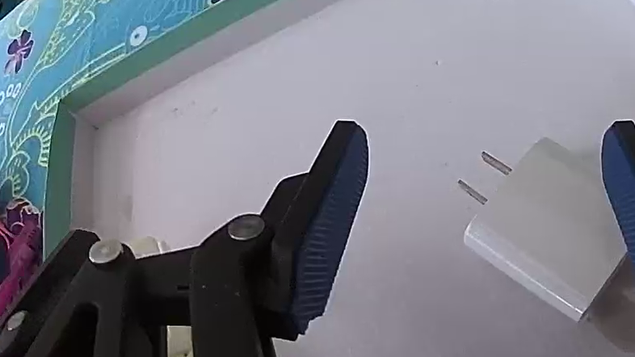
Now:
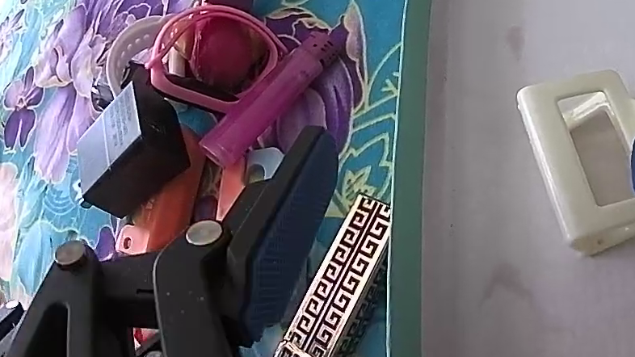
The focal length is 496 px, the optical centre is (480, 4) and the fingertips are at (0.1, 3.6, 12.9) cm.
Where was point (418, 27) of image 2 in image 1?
[56, 217]
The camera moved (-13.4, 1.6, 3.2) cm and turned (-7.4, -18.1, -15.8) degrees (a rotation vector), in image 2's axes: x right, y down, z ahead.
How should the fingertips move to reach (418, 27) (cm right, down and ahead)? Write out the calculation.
Same point in image 1: (56, 217)
Lens distortion: too large to triangulate
Depth ≈ 19.1 cm
Right of the camera = (x − centre x) × depth / focal length = (418 − 480) × 19.1 / 496 = -2.4 cm
Down from the camera = (y − centre y) × depth / focal length = (27 − 4) × 19.1 / 496 = 0.9 cm
From the fingertips = (right, down, depth) − fingertips = (-2.4, 0.9, 19.1) − (0.1, 3.6, 12.9) = (-2.5, -2.7, 6.2) cm
Between the fingers? no
